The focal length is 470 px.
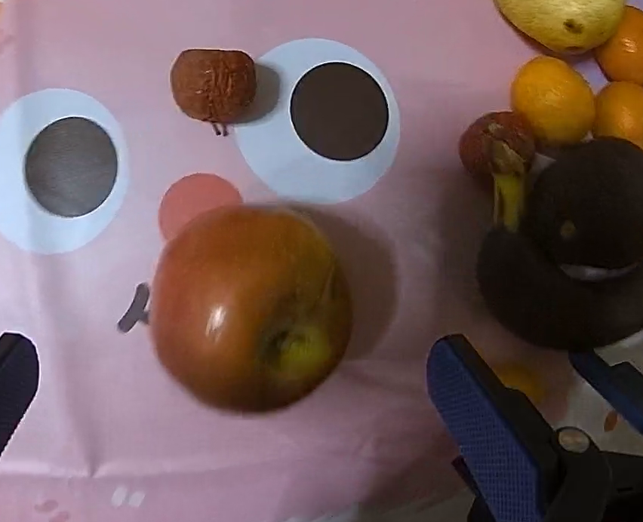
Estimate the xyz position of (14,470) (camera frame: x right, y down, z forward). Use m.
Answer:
(-0.134, 0.104, 0.166)

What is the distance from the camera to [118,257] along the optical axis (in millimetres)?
169

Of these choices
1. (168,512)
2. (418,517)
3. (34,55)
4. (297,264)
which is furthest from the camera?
(418,517)

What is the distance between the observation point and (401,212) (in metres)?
0.189

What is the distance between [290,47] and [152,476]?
191mm

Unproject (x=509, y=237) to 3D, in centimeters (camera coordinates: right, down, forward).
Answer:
(7.2, -0.7, 16.7)

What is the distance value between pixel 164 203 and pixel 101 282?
4.1cm

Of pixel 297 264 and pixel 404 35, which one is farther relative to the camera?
pixel 404 35

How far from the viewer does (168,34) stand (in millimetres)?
166

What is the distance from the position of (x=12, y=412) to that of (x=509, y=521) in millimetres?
108

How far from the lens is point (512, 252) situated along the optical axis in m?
0.168

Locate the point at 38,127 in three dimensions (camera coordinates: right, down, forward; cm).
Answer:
(-11.4, -5.3, 15.8)

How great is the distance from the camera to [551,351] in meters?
0.210

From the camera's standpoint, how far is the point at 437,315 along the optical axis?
0.641ft

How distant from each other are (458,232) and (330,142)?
6.7 centimetres

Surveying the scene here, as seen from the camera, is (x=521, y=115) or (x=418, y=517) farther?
(x=418, y=517)

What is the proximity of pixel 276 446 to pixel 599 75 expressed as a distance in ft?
0.804

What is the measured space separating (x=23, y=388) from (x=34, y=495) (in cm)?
12.7

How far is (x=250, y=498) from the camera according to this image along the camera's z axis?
0.187 meters

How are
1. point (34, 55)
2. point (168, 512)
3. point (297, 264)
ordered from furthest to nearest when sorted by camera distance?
point (168, 512), point (34, 55), point (297, 264)

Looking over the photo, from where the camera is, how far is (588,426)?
221 mm

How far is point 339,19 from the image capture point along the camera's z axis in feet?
0.587
